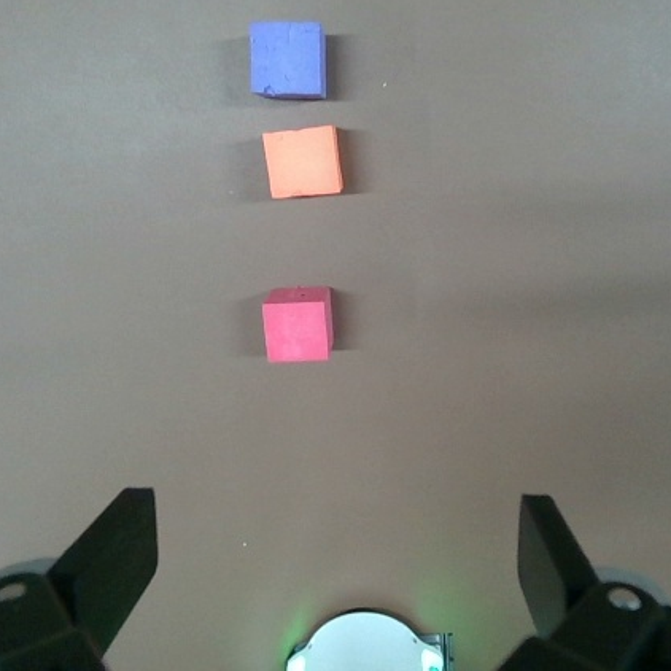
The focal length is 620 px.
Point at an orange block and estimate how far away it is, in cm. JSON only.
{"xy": [304, 161], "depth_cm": 55.1}
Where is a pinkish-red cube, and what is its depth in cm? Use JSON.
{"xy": [298, 328], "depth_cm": 59.0}
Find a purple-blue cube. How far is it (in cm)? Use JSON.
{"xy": [288, 59], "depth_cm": 53.1}
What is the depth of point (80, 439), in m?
0.684
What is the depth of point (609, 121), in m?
0.598
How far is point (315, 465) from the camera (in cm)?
69.0
